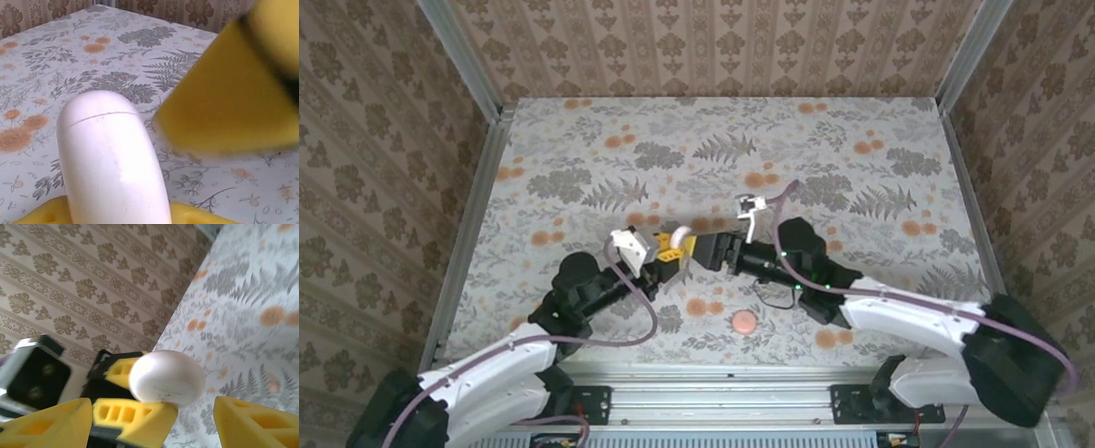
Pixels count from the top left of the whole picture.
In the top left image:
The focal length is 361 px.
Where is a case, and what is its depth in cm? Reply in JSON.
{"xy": [114, 200], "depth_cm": 6.6}
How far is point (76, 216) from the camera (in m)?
0.070
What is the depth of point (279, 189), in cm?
36.8
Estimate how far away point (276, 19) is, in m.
0.064
